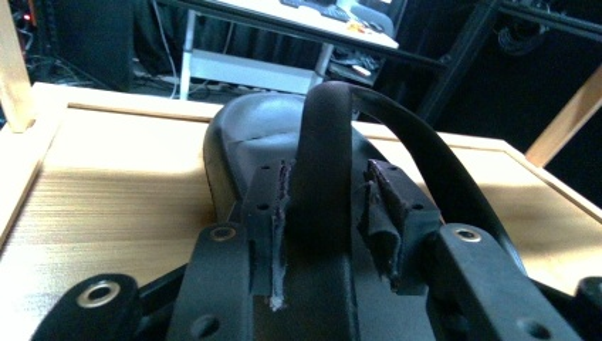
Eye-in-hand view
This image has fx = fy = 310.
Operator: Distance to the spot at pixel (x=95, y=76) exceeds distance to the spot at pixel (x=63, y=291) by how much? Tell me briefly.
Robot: Depth-wise, the spot at pixel (x=95, y=76) exceeds the spot at pixel (x=63, y=291) by 1.41 m.
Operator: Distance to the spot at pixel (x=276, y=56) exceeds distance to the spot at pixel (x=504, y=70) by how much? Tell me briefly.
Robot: Depth-wise, the spot at pixel (x=276, y=56) exceeds the spot at pixel (x=504, y=70) by 0.93 m.
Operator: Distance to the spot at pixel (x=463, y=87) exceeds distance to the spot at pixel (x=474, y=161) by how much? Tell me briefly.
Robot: Depth-wise, the spot at pixel (x=463, y=87) exceeds the spot at pixel (x=474, y=161) by 1.02 m.
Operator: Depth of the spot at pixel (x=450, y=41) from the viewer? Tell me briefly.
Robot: Looking through the camera, the spot at pixel (x=450, y=41) is about 1.29 m away.
